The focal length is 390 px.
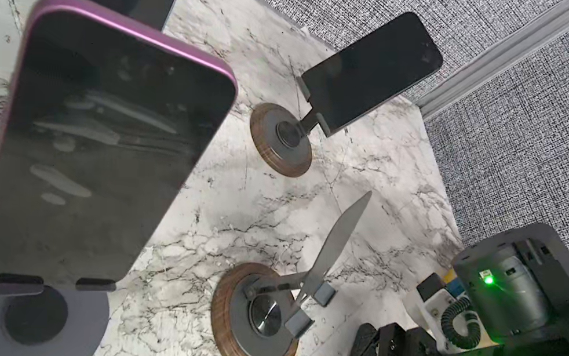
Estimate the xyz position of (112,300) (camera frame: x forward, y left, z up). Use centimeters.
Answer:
(26.7, 11.9, -7.9)

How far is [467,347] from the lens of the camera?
29.7 cm

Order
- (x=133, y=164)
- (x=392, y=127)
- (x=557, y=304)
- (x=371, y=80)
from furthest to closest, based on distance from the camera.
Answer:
(x=392, y=127)
(x=371, y=80)
(x=557, y=304)
(x=133, y=164)

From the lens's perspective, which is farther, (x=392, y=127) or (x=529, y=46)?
(x=529, y=46)

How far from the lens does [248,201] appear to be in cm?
39.2

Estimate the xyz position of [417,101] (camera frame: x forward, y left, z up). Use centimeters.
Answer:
(86.5, -29.4, 15.9)

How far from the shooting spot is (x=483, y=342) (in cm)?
29.9

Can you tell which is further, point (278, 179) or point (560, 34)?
point (560, 34)

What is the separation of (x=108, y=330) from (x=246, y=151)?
0.22 m

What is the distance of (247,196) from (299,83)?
0.12 meters

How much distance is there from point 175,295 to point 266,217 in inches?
5.08

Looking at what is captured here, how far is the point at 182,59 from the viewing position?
131 mm

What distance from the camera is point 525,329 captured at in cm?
24.8

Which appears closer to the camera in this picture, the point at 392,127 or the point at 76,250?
the point at 76,250

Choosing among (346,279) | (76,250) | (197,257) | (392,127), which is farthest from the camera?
(392,127)

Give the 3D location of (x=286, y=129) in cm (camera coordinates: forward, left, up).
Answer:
(46.0, -0.3, 5.3)

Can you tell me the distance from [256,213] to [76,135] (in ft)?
0.86

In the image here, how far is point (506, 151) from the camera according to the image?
74.4 cm

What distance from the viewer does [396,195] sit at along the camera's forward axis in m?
0.60

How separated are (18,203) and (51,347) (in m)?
0.12

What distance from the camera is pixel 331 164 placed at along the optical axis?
0.52 metres

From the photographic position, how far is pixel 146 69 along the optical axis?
12.9 cm
